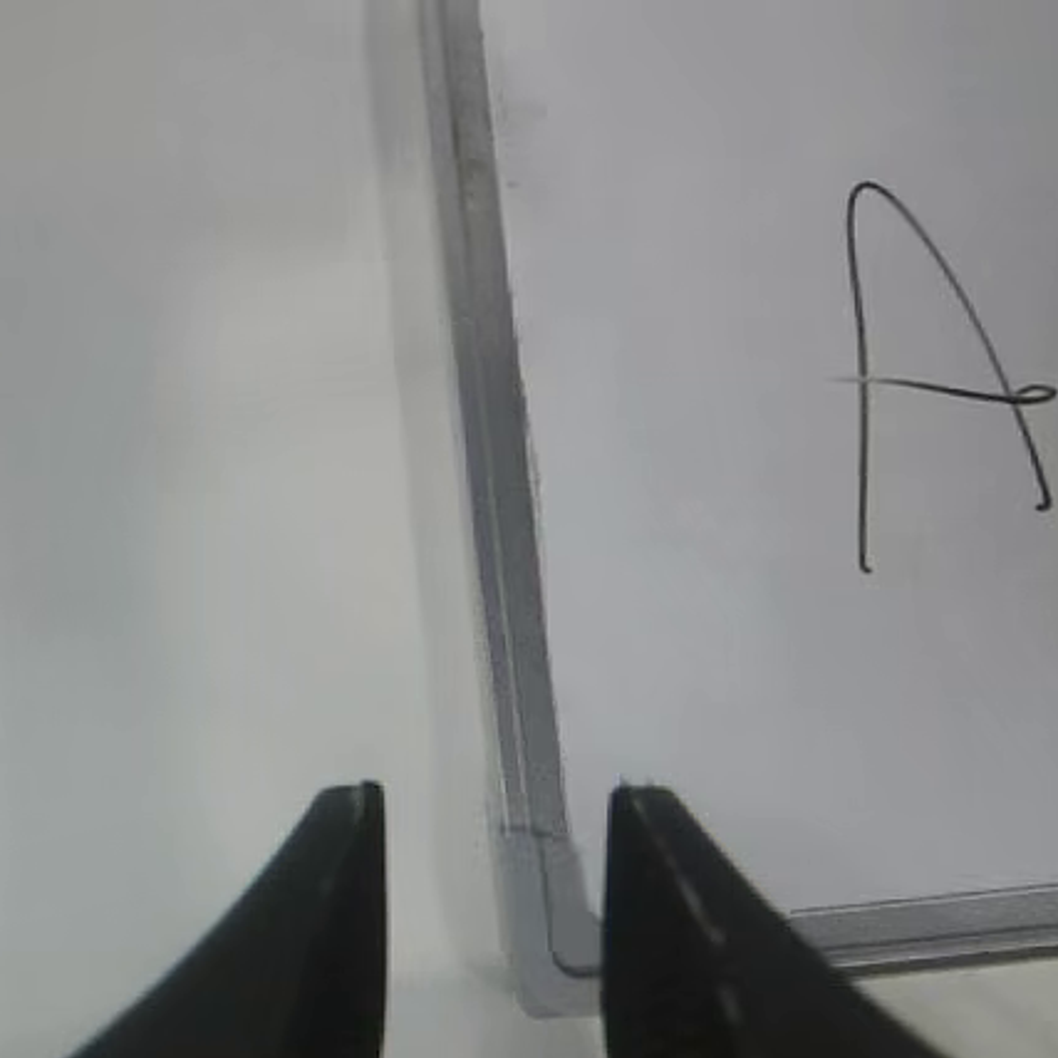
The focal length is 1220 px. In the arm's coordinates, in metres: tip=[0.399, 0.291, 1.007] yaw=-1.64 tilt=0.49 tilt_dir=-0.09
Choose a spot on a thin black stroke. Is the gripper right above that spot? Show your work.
Thin black stroke: pixel (1031, 395)
Spot straight below the gripper: (478, 778)
Gap right in the picture ≈ 0.148 m
Gap up in the picture ≈ 0.102 m
Picture right, in the arm's axes = (cos(yaw), sin(yaw)) = (cos(-1.64), sin(-1.64)) = (-0.069, -0.998)
Picture up, in the arm's axes = (-sin(yaw), cos(yaw)) = (0.998, -0.069)
Move = gap right × picture right + gap up × picture up = 0.148 × (-0.069, -0.998) + 0.102 × (0.998, -0.069) = (0.092, -0.155) m
Target = tip + move = (0.399, 0.291) + (0.092, -0.155) = (0.491, 0.136) m
Distance to move = √(0.092² + (-0.155)²) = 0.180 m
Lined up (within 0.02 m)? 0.180 ≥ 0.02, so no
